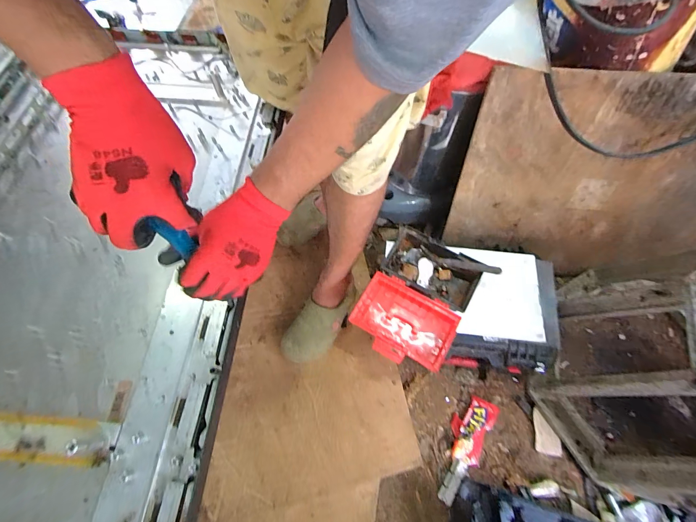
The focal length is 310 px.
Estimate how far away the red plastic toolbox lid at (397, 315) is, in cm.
65.8
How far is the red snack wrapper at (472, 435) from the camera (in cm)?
72.8
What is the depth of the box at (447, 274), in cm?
70.9
